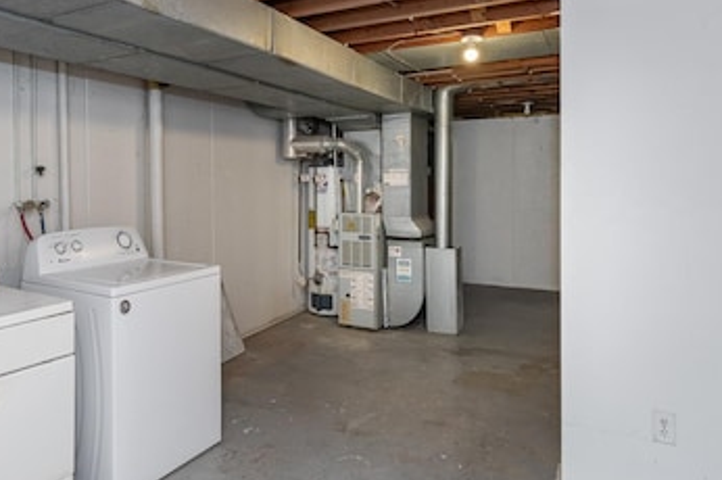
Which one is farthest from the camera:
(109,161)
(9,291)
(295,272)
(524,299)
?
(524,299)

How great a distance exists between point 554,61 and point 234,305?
3.11 meters

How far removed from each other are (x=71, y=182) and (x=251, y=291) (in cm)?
215

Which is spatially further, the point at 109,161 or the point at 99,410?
the point at 109,161

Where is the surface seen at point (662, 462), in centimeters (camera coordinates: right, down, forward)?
(112, 83, 246)

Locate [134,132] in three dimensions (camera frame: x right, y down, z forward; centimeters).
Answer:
(-149, -71, 339)

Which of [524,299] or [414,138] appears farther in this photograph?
[524,299]

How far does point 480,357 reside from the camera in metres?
4.50

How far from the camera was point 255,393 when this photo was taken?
3.56 m

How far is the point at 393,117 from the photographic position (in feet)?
16.8

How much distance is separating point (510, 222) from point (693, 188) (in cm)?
501

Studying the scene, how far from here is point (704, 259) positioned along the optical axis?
231 centimetres

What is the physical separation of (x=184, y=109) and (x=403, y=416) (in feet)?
8.30

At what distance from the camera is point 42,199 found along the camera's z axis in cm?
277

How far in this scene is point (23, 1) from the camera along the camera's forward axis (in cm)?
168

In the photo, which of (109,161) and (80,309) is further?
(109,161)

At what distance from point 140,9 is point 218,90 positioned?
1.65m

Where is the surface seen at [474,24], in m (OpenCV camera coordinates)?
(0.69, -1.37, 3.48)

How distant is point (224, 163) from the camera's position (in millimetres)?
4385

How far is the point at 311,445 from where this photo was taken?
294cm

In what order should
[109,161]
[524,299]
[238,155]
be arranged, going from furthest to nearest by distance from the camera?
[524,299]
[238,155]
[109,161]

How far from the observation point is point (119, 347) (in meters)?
2.26

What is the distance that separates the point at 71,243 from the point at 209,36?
4.05 ft
